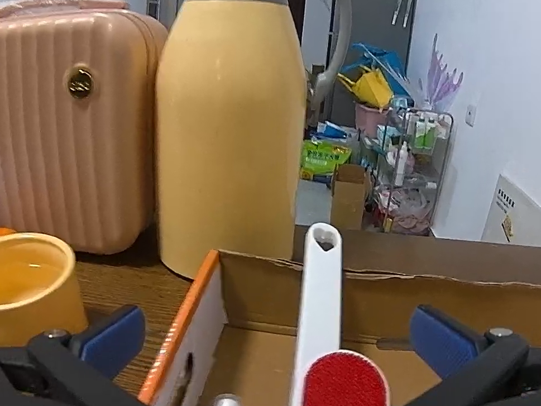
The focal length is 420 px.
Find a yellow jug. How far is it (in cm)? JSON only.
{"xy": [232, 84], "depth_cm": 32.0}
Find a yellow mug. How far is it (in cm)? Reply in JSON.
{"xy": [12, 287], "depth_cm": 27.8}
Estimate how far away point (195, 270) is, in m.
0.376
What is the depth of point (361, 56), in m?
2.528
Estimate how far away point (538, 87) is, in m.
1.123
